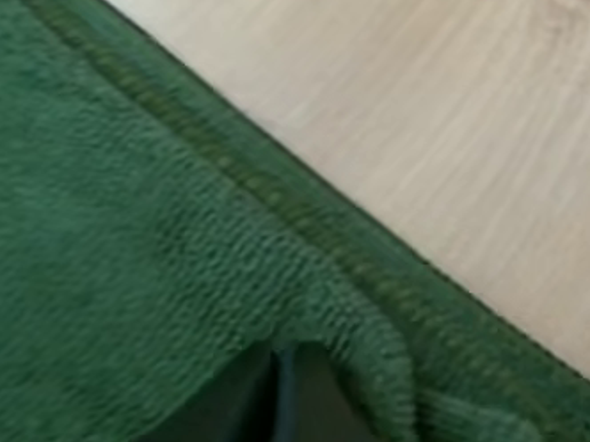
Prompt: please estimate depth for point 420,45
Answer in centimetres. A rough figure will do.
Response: I'd say 16 cm.

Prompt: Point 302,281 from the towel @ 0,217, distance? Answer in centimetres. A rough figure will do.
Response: That's roughly 6 cm.

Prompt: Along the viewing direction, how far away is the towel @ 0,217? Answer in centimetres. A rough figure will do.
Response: It's about 14 cm away.

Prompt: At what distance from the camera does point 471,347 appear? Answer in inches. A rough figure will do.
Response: 5 in, roughly.

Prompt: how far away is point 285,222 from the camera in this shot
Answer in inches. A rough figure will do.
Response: Roughly 5 in from the viewpoint.

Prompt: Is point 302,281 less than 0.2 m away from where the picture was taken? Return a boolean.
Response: true

